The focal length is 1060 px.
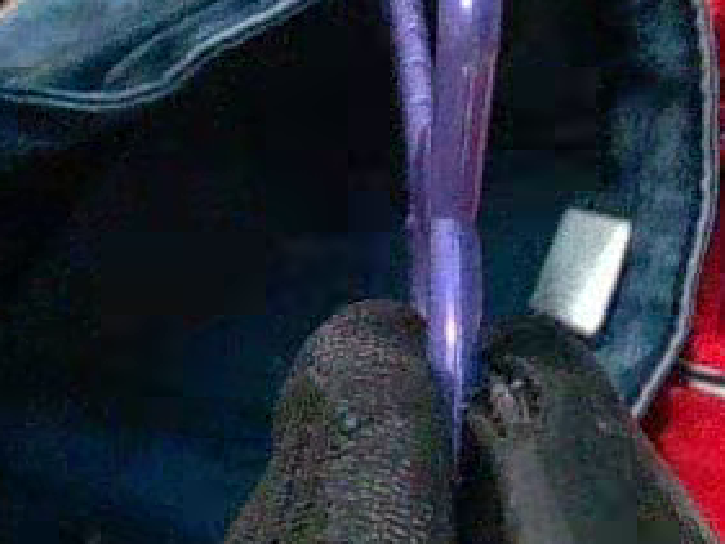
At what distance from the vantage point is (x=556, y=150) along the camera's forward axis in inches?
9.37

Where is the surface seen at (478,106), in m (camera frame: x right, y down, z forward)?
(0.010, -0.014, 0.094)

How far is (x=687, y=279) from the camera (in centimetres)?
19.8

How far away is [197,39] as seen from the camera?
163 mm

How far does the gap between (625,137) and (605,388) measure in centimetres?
15.5

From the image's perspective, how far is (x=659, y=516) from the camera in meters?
0.064

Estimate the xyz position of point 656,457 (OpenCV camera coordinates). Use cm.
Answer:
(2.0, 1.3, 7.3)

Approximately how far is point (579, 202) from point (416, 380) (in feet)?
0.520

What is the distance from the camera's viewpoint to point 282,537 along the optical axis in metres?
0.063

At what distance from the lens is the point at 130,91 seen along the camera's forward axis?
0.162 metres

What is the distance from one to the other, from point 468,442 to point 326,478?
16 millimetres

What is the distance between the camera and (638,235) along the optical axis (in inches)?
8.34

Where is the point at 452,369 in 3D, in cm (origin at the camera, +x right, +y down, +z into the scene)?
(0.7, 0.8, 8.4)

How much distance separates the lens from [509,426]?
73 millimetres

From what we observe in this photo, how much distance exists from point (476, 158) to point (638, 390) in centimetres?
10.7

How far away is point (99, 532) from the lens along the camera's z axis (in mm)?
218
